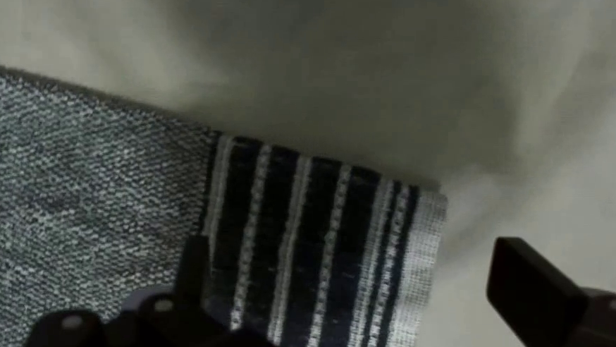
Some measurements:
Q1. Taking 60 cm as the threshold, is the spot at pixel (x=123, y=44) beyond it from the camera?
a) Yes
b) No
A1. b

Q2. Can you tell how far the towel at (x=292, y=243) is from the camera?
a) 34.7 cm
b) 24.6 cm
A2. b

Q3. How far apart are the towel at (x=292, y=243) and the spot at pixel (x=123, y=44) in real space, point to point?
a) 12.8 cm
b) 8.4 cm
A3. a

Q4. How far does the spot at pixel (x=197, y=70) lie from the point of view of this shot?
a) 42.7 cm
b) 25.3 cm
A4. b

